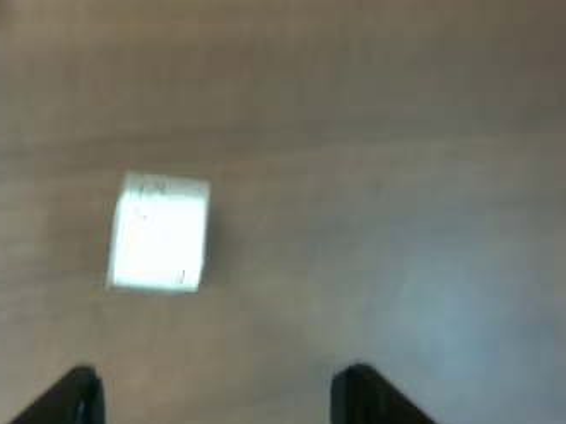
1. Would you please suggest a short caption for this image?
Gripper above a small block
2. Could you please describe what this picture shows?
A blurry view from above shows a small, bright white block-like object on a brown wood-look surface, with two dark gripper tips at the bottom edge.
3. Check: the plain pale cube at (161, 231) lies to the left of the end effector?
yes
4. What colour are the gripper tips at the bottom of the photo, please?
The gripper tips are black.
